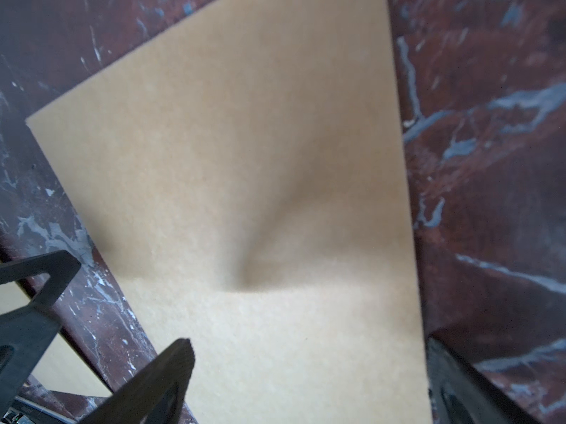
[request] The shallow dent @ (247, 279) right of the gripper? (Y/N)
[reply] N.
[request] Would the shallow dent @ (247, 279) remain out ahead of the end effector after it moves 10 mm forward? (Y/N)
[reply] Y.
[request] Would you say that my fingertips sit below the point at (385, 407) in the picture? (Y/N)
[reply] N.
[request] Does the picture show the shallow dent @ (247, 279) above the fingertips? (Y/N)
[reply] Y.
